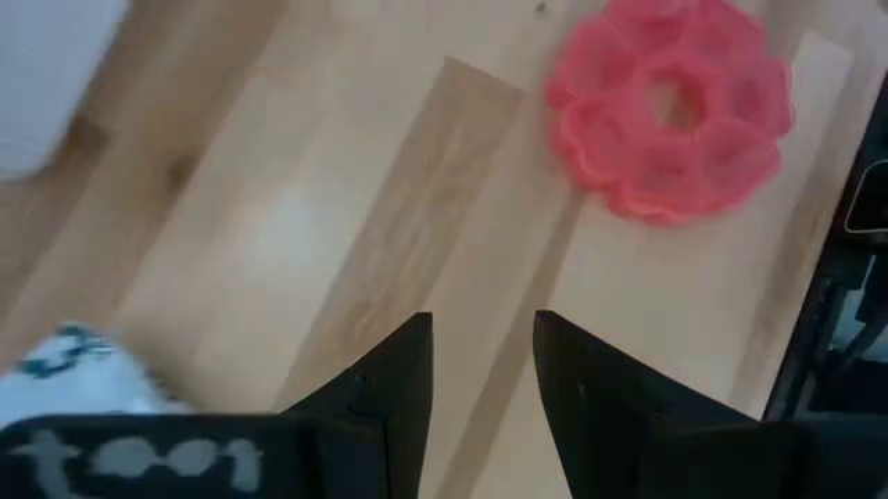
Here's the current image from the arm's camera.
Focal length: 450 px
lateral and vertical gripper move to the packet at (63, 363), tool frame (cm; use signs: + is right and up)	-16.5, -4.8
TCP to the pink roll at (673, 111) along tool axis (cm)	16.2
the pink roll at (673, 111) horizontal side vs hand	right
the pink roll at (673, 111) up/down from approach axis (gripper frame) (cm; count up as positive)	4.5
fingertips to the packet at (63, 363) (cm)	18.1
